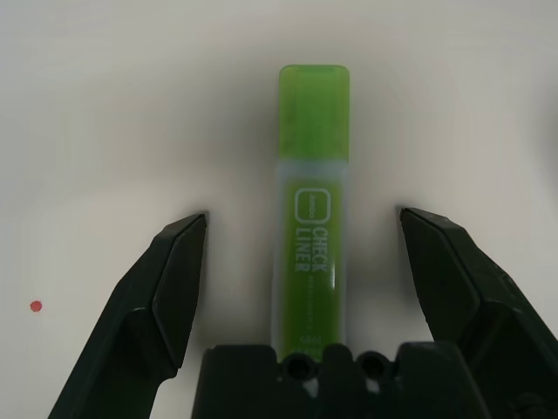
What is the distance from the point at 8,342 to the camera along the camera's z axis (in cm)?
12.3

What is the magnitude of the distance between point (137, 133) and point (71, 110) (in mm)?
28

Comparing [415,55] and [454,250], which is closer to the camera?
[454,250]

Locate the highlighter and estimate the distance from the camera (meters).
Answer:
(313, 209), 0.110 meters

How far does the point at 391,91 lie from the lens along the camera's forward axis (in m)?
0.126

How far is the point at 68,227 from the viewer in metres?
0.127

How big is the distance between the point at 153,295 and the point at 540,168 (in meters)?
0.134

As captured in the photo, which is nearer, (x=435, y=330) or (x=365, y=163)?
(x=435, y=330)

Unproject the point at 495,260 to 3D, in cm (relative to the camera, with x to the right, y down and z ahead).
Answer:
(7.6, 1.7, 11.9)

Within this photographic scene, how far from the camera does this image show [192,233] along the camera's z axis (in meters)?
0.108

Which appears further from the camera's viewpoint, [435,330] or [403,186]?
[403,186]

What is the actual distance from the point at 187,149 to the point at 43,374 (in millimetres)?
97

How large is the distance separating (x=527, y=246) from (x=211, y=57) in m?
0.135

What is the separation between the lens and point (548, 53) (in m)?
0.123

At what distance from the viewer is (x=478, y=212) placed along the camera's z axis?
0.121 metres

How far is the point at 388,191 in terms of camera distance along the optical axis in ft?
0.405

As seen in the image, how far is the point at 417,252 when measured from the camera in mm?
109

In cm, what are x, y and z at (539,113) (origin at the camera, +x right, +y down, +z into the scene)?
(9.3, -3.5, 12.2)
